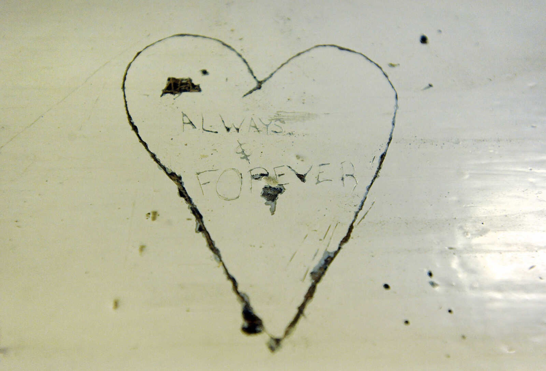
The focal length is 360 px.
The estimate for the length of the heart outline near (200, 228) is 11 cm.
For the carved heart near (265, 159), the width is 11 cm.
From the lens, the heart outline near (200, 228) is about 13 cm away.
